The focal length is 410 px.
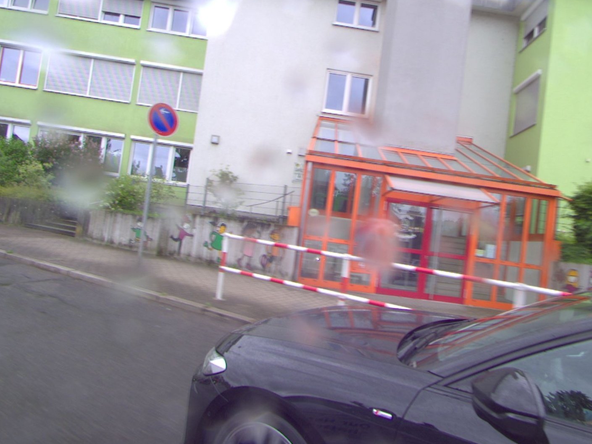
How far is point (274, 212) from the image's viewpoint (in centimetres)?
1600

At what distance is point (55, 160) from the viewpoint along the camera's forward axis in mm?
16456

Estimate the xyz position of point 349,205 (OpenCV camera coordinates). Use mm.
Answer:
(1548, -452, 11634)

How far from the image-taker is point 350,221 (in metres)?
11.5

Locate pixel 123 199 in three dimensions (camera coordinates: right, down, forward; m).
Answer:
(-4.87, -0.63, 12.43)

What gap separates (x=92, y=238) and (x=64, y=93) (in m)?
10.2

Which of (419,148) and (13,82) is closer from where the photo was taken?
(419,148)

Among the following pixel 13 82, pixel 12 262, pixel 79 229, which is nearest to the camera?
pixel 12 262

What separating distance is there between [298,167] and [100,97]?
32.2 feet

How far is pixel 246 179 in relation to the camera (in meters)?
16.1

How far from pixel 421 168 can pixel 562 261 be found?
12.9 feet

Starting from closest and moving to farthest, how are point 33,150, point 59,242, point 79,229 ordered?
1. point 59,242
2. point 79,229
3. point 33,150

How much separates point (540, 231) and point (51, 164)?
16753 millimetres

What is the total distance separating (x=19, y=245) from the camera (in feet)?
33.9

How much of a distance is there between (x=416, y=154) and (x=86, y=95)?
49.8 ft

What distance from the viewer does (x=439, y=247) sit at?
37.5 feet

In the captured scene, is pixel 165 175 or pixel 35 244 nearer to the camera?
pixel 35 244

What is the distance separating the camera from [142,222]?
11.4 m

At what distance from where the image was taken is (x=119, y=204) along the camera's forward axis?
1240cm

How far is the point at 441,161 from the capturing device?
10.8 meters

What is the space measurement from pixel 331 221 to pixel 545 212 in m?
6.22

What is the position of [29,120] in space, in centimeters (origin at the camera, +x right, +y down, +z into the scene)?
(-1147, -424, 1934)
